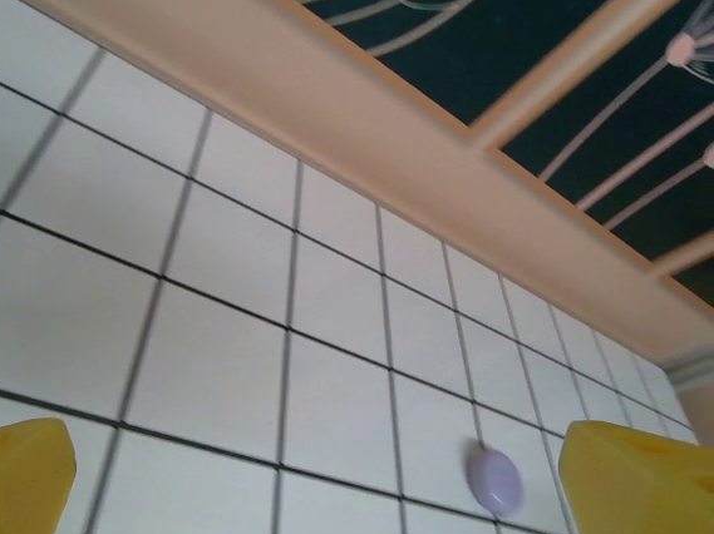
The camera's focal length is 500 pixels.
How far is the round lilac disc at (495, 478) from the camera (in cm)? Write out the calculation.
Real size ≈ 4.7 cm
Edges: (495, 450), (495, 514)
Size in the image = 514 - 450 = 64 px
Depth = focal length × real size / size in the image = 500 × 4.7 / 64 = 36.7 cm
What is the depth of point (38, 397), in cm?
24.5
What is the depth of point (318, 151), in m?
0.523
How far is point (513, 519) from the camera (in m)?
0.397
